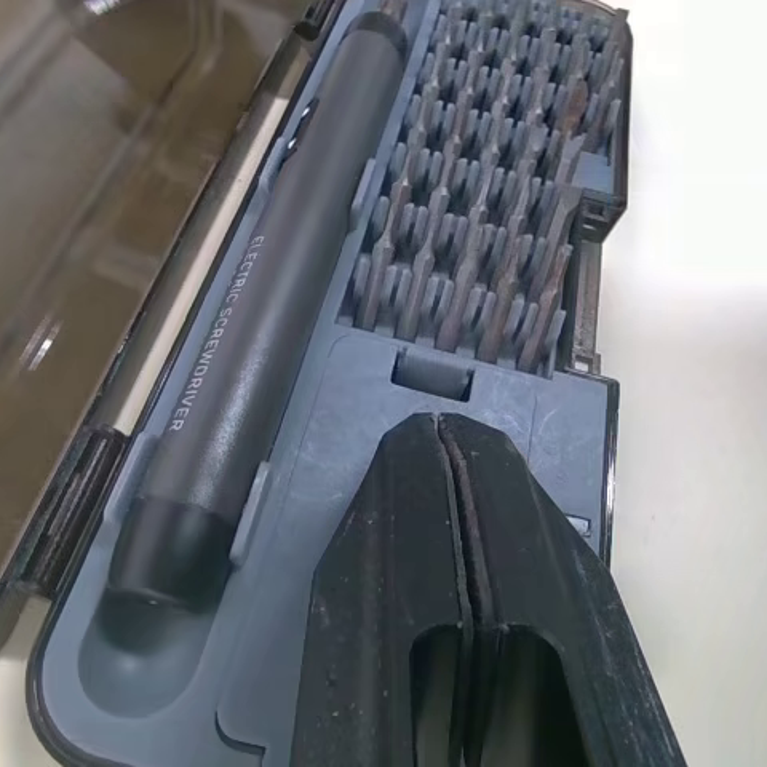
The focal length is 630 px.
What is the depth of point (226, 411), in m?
0.09
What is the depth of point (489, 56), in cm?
15.4
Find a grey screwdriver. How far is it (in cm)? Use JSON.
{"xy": [179, 526], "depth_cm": 8.6}
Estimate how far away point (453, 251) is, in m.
0.12
